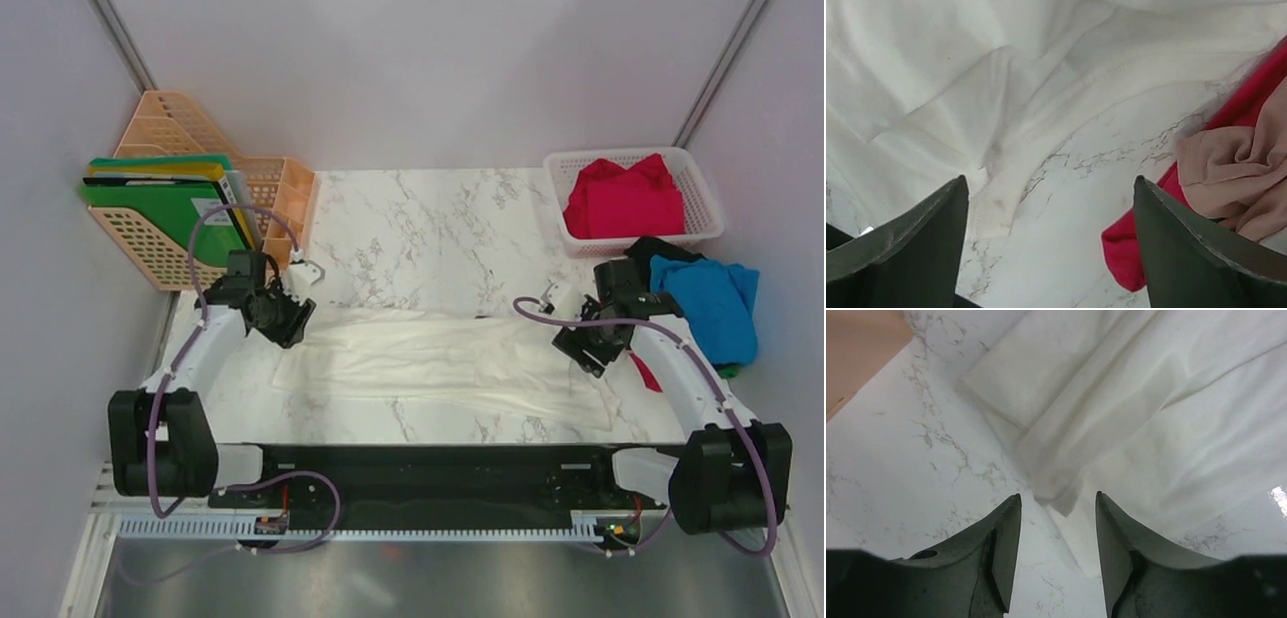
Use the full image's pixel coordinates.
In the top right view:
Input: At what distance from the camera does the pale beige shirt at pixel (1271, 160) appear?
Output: roughly 20.3 cm
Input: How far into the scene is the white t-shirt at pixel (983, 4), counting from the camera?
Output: roughly 17.7 cm
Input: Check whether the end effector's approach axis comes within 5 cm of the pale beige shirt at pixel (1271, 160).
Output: no
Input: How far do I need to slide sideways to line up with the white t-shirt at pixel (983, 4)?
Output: 2.8 cm to the left
